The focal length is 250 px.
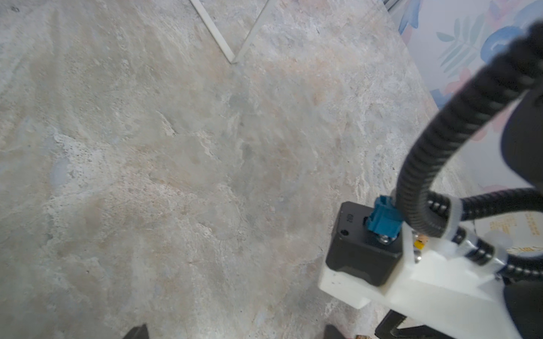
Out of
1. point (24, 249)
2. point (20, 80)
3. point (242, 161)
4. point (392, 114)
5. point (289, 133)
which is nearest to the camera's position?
point (24, 249)

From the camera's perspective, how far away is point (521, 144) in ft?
0.337

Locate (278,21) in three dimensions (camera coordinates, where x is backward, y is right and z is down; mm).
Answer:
(-390, 5, -198)

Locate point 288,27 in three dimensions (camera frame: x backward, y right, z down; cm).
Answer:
(-40.0, 2.0, -19.3)

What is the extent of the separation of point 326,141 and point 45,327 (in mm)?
317

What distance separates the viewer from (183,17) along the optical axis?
28.3 centimetres

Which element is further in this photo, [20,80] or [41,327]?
[20,80]

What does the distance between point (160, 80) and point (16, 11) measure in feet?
0.372

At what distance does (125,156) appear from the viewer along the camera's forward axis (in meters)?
0.185

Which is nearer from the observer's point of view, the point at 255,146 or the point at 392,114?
the point at 255,146

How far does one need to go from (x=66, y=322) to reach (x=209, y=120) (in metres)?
0.185

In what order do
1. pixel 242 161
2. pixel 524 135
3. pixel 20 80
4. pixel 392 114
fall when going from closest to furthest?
1. pixel 524 135
2. pixel 20 80
3. pixel 242 161
4. pixel 392 114

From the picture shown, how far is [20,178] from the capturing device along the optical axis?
5.53 inches

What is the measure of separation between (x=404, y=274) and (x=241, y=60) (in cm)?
26.7

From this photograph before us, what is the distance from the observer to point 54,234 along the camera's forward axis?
0.458 ft

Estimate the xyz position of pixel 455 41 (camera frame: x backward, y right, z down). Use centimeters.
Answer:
(-65.1, 39.3, -25.7)

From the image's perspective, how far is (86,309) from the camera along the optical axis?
134 millimetres

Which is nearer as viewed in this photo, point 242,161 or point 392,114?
point 242,161

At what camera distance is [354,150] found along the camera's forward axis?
1.209 feet

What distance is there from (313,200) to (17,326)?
255mm

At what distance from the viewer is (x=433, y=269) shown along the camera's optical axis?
0.132 m

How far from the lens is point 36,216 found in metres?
0.137

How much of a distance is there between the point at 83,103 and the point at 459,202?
244mm
